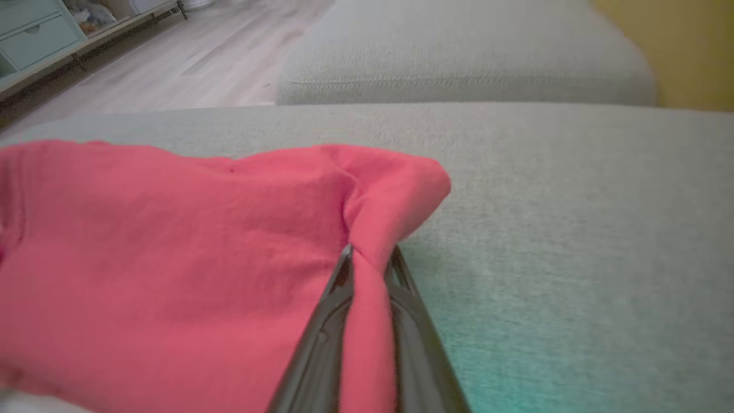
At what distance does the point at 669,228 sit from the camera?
0.131m

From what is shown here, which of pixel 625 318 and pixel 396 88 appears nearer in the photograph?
pixel 625 318

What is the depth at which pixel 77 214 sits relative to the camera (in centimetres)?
11.0

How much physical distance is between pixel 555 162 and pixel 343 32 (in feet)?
1.365

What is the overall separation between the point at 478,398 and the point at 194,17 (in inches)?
125.16

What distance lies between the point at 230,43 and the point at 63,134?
1760mm

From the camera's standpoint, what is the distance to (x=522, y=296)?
4.57 inches

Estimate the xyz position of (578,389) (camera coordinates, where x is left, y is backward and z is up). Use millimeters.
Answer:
(-72, -94, -55)

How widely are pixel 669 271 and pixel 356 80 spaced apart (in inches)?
14.94

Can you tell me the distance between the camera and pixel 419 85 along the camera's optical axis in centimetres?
37.3

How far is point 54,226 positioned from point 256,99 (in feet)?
3.893

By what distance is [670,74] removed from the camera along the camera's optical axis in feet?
1.163

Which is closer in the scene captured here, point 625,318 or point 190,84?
point 625,318

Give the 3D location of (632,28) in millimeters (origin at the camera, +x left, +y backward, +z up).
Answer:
(-429, -429, 325)

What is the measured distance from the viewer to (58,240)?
109 millimetres

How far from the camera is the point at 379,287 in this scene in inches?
3.07

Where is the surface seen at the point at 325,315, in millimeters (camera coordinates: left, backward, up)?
(11, -72, -22)

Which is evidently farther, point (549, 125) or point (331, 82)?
point (331, 82)

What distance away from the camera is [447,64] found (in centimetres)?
36.7

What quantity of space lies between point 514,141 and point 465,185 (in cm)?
6.3

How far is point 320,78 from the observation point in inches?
15.68

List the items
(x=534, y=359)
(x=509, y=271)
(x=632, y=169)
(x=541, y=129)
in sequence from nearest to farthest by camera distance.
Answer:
(x=534, y=359)
(x=509, y=271)
(x=632, y=169)
(x=541, y=129)

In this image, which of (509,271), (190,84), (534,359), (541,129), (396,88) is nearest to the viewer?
(534,359)
